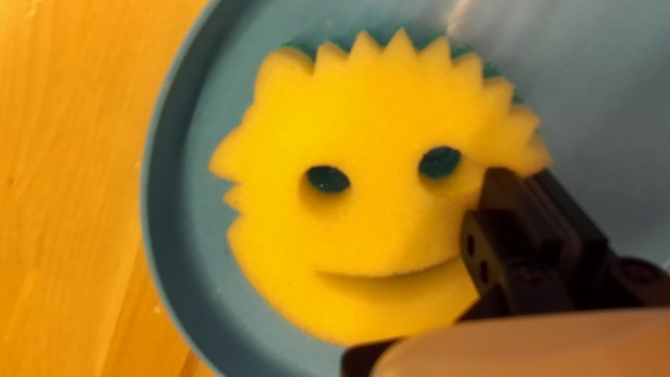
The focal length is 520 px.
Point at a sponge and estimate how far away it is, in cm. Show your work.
Position in the image: (368, 131)
Opposite edges: (294, 324), (444, 38)
Size in the image = √((444 - 294)² + (324 - 38)²) = 323 px
Actual size ≈ 9.9 cm
Distance = focal length × actual size / size in the image = 520 × 9.9 / 323 = 15.9 cm
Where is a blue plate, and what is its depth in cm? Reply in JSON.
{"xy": [624, 71], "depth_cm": 19.2}
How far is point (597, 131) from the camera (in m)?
0.203
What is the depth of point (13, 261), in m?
0.212
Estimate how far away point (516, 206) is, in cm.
12.9
